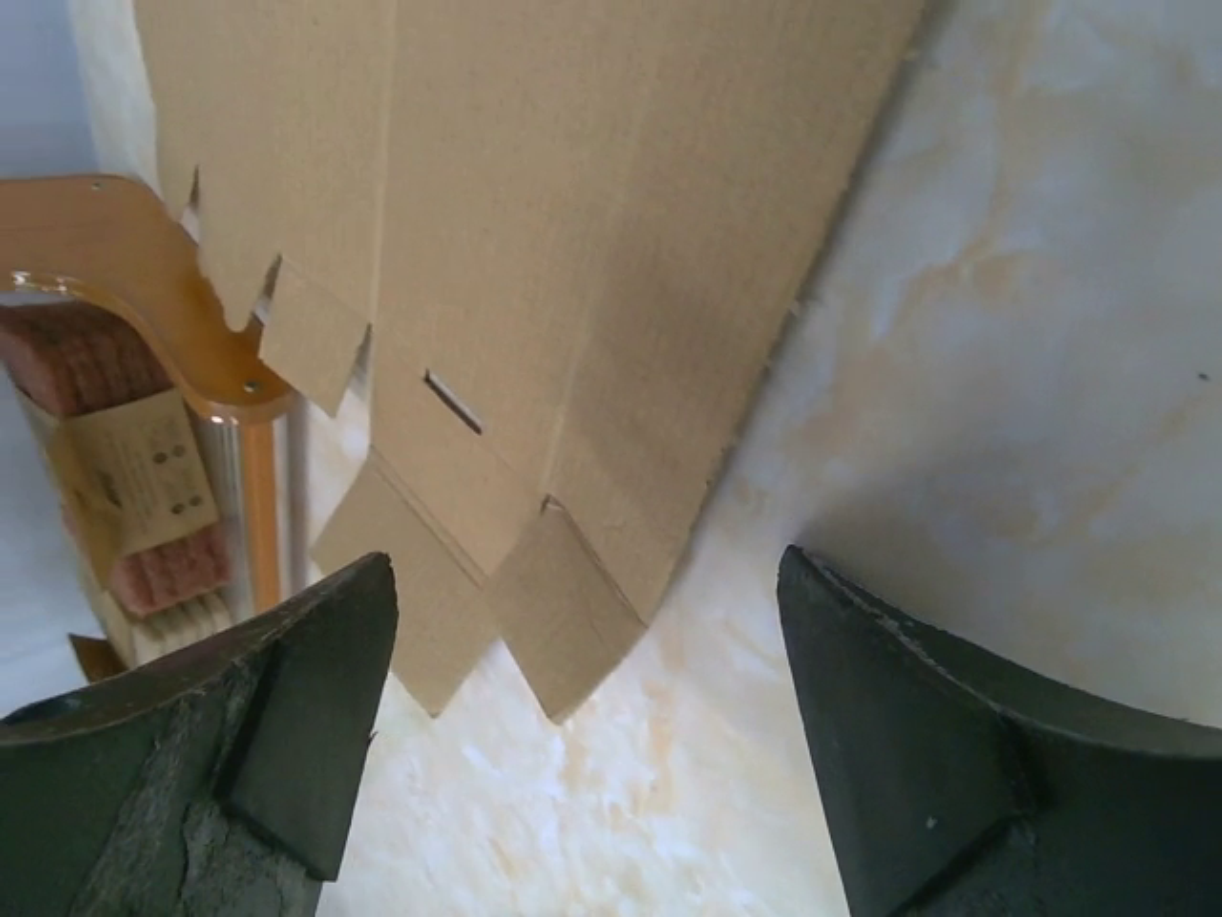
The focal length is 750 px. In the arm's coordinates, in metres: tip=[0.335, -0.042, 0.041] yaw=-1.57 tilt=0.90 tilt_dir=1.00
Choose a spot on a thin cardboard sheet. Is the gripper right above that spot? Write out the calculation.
Thin cardboard sheet: pixel (569, 201)
Going straight down, the gripper lands at: (686, 519)
Offset right in the image ≈ -0.038 m
Offset up in the image ≈ 0.065 m
Image right, in the arm's axes = (cos(yaw), sin(yaw)) = (cos(-1.57), sin(-1.57)) = (0.001, -1.000)
Image up, in the arm's axes = (-sin(yaw), cos(yaw)) = (1.000, 0.001)
Move = offset right × image right + offset up × image up = -0.038 × (0.001, -1.000) + 0.065 × (1.000, 0.001) = (0.065, 0.038) m
Goal = tip + move = (0.335, -0.042) + (0.065, 0.038) = (0.400, -0.004) m
Distance to move = √(0.065² + 0.038²) = 0.075 m
Lined up (within 0.02 m)? 0.075 ≥ 0.02, so no
